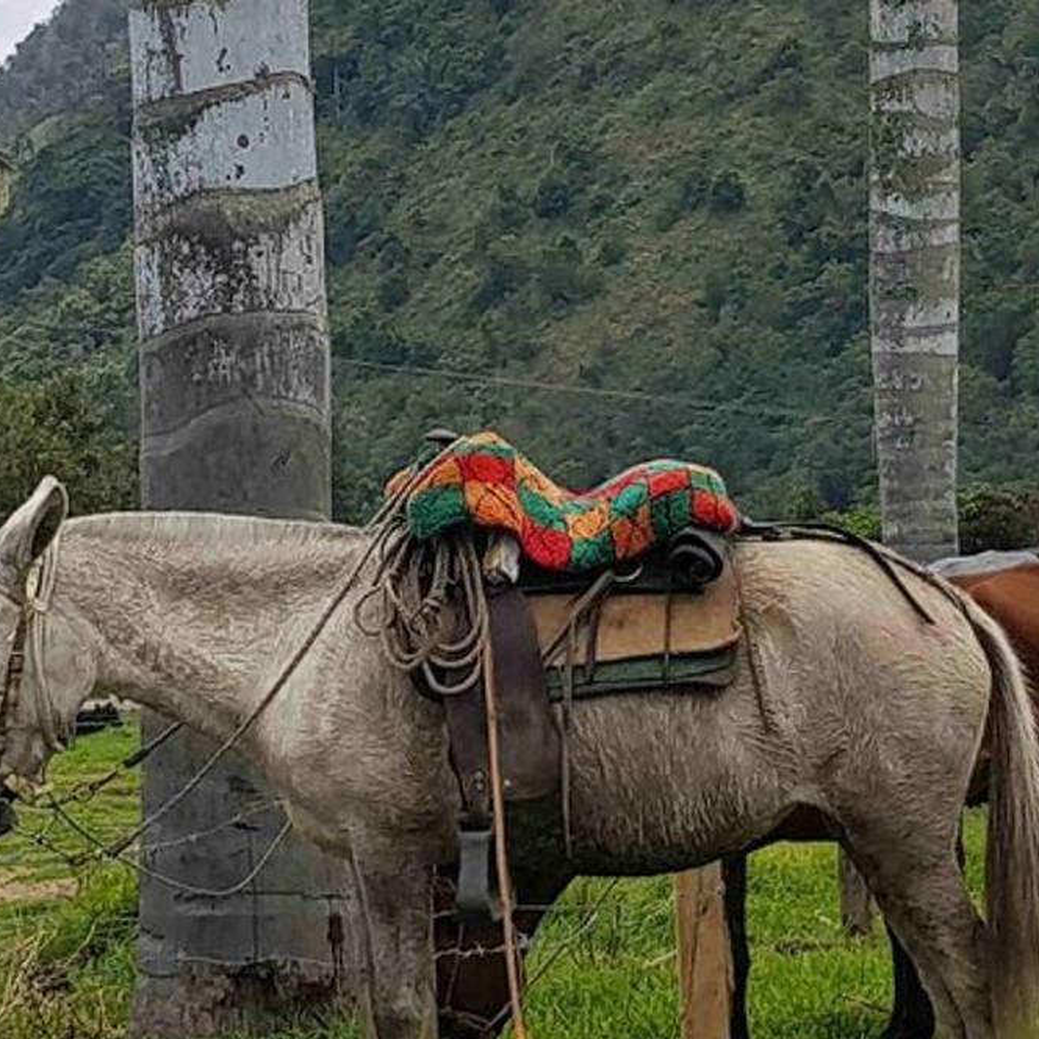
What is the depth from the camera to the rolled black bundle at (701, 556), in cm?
556.6
